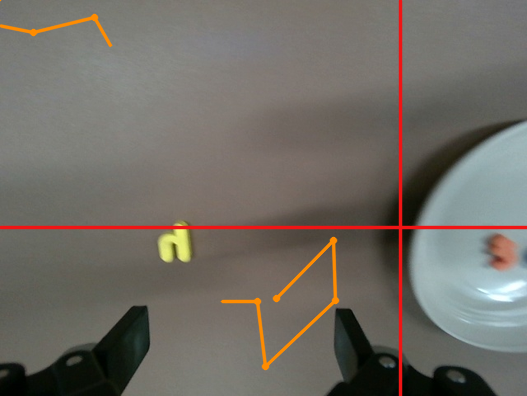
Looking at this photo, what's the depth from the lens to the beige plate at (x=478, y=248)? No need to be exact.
10 inches.
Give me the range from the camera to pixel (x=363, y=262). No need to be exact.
11 inches.
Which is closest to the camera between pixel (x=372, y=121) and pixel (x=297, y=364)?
Pixel (x=372, y=121).
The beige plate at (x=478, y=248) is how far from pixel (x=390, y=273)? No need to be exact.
3 inches.
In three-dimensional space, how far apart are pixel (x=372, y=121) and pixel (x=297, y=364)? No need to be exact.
9 inches.
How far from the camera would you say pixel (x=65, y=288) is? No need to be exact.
11 inches.
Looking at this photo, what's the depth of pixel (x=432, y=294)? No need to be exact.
10 inches.
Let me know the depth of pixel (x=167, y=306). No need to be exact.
11 inches.
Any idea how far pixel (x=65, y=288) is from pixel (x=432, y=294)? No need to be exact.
13 inches.
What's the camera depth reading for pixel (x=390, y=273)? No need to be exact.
11 inches.
